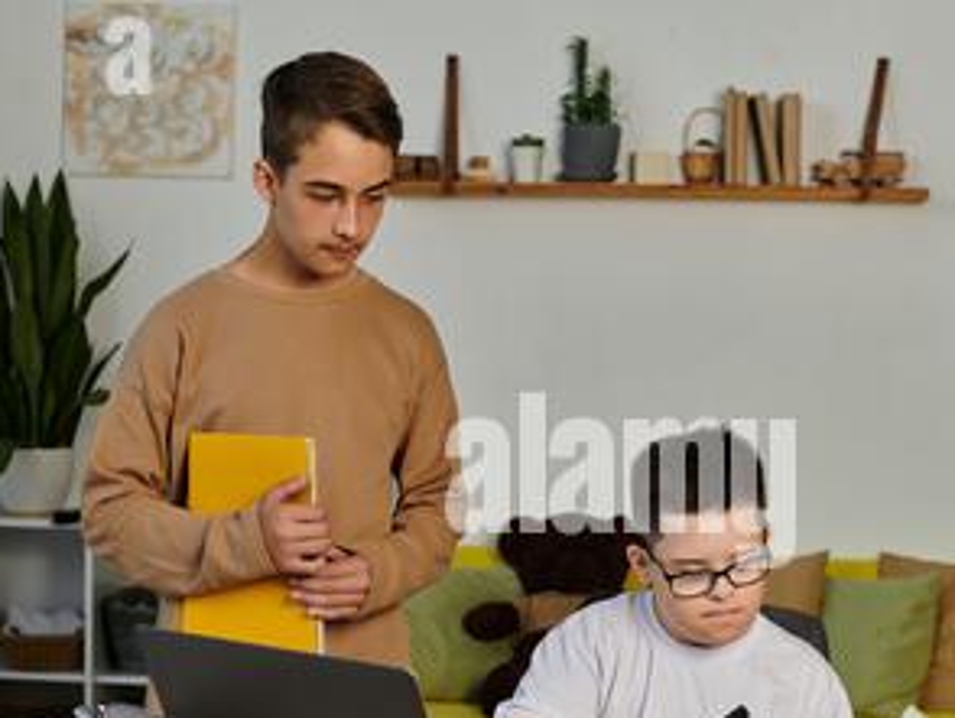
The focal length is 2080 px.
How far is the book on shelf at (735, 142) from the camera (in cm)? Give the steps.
Edges: (734, 88), (736, 186)
Actual size ≈ 21.4 cm
Size in the image = √((736 - 734)² + (186 - 88)²) = 98 px
Distance = focal length · actual size / size in the image = 2080 · 21.4 / 98 = 454.2 cm
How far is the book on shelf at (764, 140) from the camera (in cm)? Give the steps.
Edges: (759, 94), (770, 185)
Actual size ≈ 20.1 cm
Size in the image = √((770 - 759)² + (185 - 94)²) = 92 px
Distance = focal length · actual size / size in the image = 2080 · 20.1 / 92 = 454.4 cm
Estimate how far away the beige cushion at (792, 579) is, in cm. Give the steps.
Edges: (815, 551), (815, 615)
Actual size ≈ 13.9 cm
Size in the image = 615 - 551 = 64 px
Distance = focal length · actual size / size in the image = 2080 · 13.9 / 64 = 451.8 cm
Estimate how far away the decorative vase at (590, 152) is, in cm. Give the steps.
Edges: (559, 152), (619, 152)
Actual size ≈ 13.1 cm
Size in the image = 619 - 559 = 60 px
Distance = focal length · actual size / size in the image = 2080 · 13.1 / 60 = 454.1 cm
